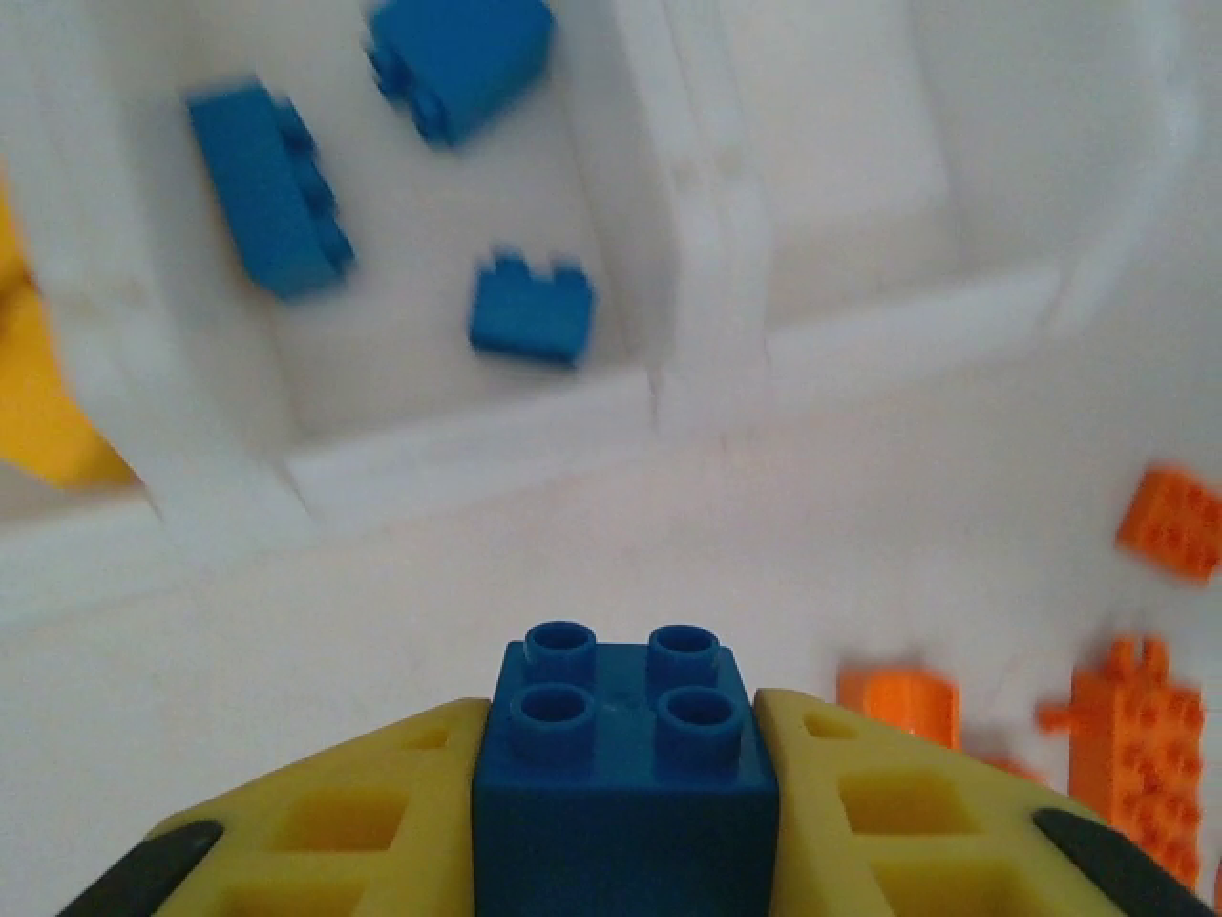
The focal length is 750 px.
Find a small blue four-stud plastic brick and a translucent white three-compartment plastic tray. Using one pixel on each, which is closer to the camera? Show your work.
Small blue four-stud plastic brick: pixel (627, 736), depth ≈ 8.0 cm
Translucent white three-compartment plastic tray: pixel (459, 444), depth ≈ 18.4 cm
Depths: 8.0 < 18.4
Closer: small blue four-stud plastic brick
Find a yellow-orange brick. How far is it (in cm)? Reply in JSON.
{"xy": [39, 402], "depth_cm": 17.7}
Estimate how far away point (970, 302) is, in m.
0.205
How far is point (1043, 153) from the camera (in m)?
0.209
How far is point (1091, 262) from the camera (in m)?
0.203
